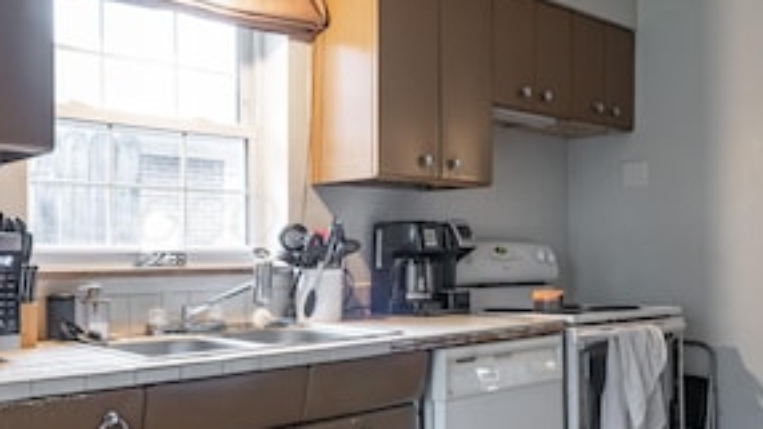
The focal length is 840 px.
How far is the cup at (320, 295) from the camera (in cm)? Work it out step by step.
Edges: (322, 266), (321, 322)
Real size ≈ 19.1 cm
Apparent size = √((322 − 321)² + (322 − 266)²) = 56 px
Depth = focal length × real size / apparent size = 840 × 19.1 / 56 = 286.5 cm
